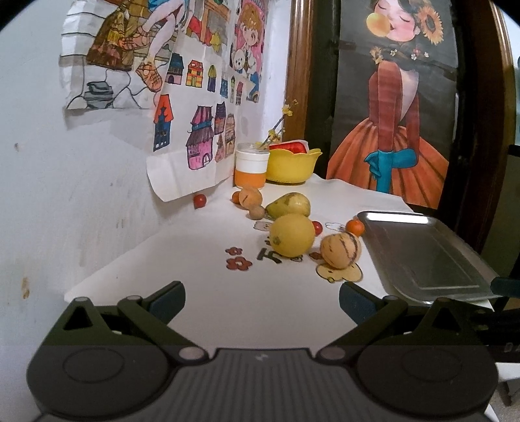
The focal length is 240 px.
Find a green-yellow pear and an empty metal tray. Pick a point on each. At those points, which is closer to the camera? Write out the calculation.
Green-yellow pear: pixel (288, 205), depth ≈ 38.9 cm
Empty metal tray: pixel (422, 259), depth ≈ 31.3 cm
Comparison: 31.3 < 38.9
Closer to the camera: empty metal tray
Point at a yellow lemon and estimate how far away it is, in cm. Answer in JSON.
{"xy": [292, 234], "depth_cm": 28.5}
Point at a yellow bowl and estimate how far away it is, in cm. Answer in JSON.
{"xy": [291, 165], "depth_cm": 61.8}
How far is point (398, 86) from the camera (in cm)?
79.2
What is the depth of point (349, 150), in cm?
95.2
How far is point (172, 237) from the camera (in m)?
0.319
